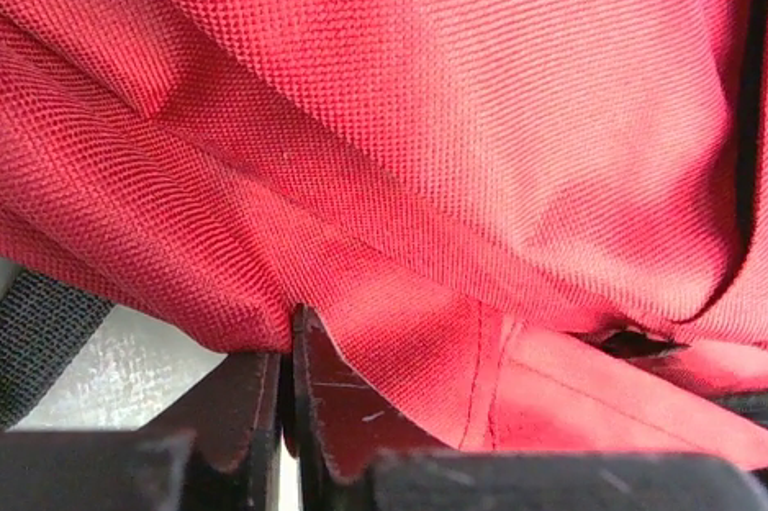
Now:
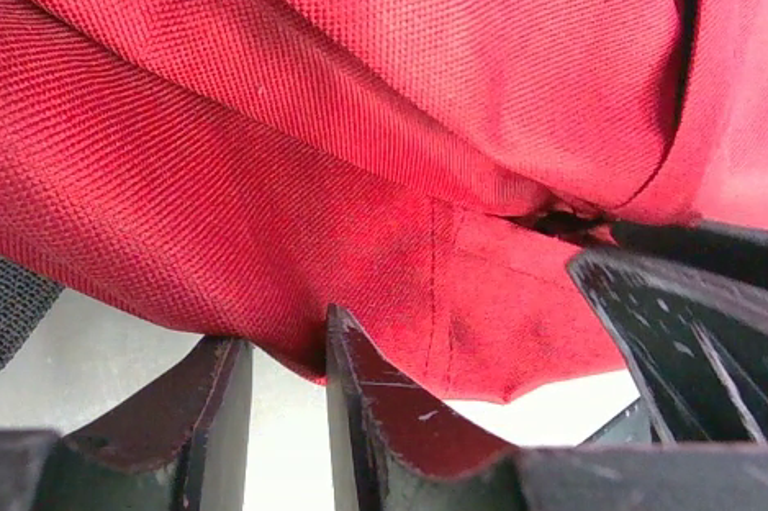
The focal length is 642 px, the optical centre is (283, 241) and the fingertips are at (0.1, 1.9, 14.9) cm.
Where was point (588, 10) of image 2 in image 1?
[633, 111]
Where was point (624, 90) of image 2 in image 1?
[675, 192]
